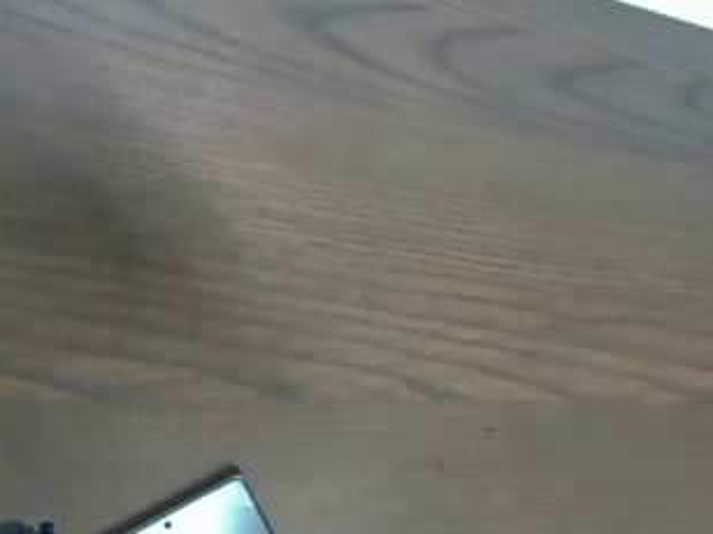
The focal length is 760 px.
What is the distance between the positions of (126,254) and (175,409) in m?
0.081

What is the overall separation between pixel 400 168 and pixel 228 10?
14.0 cm

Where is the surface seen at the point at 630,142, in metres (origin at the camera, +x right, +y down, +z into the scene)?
(0.207, -0.094, 0.565)

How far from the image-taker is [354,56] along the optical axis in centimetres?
49.1

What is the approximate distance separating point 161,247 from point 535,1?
37.5cm

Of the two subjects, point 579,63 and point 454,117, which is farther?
point 579,63

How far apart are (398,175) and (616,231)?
0.167m

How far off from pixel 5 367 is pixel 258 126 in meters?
0.189

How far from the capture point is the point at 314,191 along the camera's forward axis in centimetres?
43.3

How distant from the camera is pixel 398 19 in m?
0.522

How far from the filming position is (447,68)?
0.520 meters

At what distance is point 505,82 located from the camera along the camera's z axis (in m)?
0.539

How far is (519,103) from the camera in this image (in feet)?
1.755

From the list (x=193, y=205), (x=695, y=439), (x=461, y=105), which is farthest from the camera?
(x=461, y=105)

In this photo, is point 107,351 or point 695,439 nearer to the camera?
point 107,351

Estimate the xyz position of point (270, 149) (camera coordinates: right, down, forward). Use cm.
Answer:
(-4.8, -6.6, 43.4)

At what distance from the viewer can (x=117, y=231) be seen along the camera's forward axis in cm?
37.7

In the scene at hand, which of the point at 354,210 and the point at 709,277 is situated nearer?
the point at 354,210

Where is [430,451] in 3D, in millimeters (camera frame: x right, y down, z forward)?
(39, 97, 390)

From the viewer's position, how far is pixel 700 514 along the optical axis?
441 millimetres

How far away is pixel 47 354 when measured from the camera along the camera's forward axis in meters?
0.339

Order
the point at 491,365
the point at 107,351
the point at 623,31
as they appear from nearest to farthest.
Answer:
the point at 107,351 → the point at 491,365 → the point at 623,31

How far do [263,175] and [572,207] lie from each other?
0.217m
